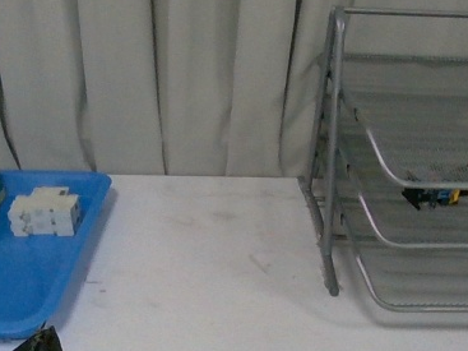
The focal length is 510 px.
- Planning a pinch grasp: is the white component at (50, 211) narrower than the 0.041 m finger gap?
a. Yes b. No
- b
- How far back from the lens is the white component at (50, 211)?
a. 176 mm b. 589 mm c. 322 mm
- b
